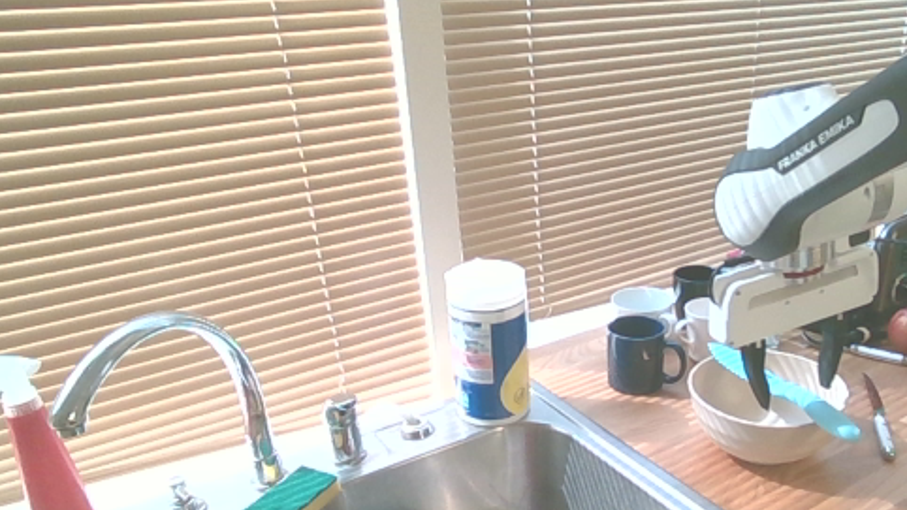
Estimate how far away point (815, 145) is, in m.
0.55
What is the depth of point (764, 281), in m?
0.78
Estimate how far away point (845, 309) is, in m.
0.83
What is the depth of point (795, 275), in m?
0.77
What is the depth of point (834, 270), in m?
0.80
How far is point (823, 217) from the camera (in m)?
0.63
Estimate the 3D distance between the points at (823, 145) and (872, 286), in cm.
33.5
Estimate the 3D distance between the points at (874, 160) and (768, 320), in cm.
30.2
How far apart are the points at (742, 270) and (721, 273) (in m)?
0.02
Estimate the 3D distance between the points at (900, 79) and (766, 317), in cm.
34.6
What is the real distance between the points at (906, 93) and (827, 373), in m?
0.45
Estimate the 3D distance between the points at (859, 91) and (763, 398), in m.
0.41
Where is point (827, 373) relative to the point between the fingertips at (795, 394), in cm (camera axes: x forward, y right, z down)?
-0.3, 3.6, -2.4
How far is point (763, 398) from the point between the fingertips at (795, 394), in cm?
5.4
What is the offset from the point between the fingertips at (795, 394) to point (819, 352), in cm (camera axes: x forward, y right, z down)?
0.0, 2.8, -4.8
